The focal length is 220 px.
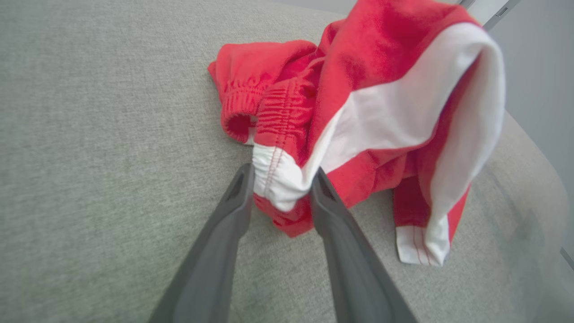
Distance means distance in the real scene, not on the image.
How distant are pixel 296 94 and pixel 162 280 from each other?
10.8cm

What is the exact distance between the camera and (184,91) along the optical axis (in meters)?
0.161

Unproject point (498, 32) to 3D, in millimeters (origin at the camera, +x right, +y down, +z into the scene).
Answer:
(822, -475, 809)

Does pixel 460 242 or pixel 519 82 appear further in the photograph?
pixel 519 82

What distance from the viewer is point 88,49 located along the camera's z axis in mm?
156

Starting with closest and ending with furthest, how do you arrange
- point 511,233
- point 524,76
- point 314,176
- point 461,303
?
point 314,176, point 461,303, point 511,233, point 524,76

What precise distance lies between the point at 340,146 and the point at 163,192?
9.8cm

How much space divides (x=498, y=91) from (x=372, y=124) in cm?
4.7

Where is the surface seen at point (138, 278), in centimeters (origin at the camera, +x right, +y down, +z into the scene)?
(-6.8, 5.7, 9.8)

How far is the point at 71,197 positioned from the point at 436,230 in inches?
7.55

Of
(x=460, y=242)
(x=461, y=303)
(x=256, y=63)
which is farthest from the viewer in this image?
(x=460, y=242)

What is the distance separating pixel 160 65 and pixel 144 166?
0.291 ft

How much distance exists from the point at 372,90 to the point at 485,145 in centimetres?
5.0

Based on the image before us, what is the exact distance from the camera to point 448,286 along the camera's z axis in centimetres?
15.6

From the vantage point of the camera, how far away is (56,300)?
0.084 metres

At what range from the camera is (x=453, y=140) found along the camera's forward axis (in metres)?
0.095

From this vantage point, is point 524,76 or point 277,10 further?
point 524,76

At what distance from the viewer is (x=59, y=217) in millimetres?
98

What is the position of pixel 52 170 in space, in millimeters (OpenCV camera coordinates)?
(-119, 8, 107)

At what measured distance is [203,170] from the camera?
13.3 centimetres

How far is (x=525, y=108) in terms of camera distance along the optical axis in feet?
2.602

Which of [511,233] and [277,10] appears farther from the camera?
[277,10]

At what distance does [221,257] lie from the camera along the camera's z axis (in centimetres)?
6.5
